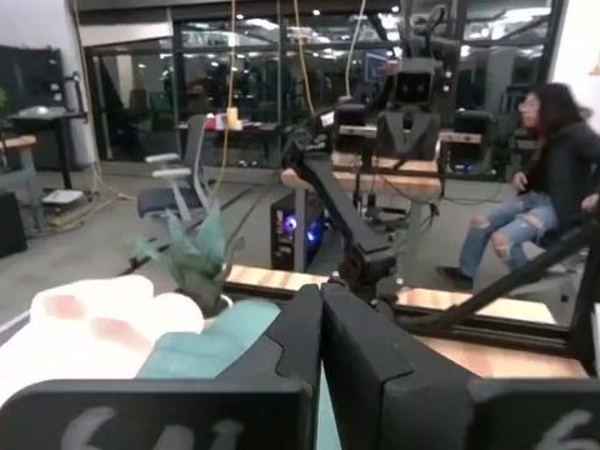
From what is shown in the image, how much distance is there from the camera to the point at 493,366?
672 mm

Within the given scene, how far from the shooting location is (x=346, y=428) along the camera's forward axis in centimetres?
7.9

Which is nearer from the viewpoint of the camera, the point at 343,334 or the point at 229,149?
the point at 343,334

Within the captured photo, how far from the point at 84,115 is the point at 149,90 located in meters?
0.828

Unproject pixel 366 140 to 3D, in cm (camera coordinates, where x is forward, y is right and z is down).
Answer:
(52.9, 8.5, -10.9)

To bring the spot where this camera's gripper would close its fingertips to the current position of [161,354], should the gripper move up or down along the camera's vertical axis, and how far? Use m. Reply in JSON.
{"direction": "down", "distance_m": 0.097}

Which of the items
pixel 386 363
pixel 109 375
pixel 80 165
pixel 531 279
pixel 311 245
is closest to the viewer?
pixel 386 363

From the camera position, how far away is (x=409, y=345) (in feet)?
0.229

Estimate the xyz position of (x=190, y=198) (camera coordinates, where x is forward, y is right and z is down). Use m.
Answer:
(2.749, -0.754, -0.184)

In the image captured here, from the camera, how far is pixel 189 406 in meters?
0.035

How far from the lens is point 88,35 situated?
4832 mm

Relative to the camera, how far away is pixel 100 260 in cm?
289.6

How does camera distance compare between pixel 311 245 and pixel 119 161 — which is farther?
pixel 119 161

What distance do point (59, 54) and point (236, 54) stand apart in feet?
6.708

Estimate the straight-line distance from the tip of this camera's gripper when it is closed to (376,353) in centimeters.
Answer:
4.3

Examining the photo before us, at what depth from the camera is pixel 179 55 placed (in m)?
4.771

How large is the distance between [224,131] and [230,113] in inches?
9.37

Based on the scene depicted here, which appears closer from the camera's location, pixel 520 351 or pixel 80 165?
pixel 520 351

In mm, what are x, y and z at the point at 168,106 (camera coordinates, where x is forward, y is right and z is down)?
(4962, -1645, -1470)

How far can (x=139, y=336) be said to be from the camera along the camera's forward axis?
15.23 inches

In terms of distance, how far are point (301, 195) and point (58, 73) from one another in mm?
3952

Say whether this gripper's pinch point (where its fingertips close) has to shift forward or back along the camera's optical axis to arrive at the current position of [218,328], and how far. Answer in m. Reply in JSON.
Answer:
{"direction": "forward", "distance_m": 0.338}

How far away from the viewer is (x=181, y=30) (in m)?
4.701

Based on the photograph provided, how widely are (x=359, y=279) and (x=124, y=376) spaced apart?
1.499ft

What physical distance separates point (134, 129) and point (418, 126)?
523.7 cm

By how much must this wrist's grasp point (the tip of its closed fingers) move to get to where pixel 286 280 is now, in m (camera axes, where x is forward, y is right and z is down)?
(0.853, -0.037, 0.112)

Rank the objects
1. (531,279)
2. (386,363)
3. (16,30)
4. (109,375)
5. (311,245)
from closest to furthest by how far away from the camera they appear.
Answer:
(386,363) < (109,375) < (531,279) < (311,245) < (16,30)
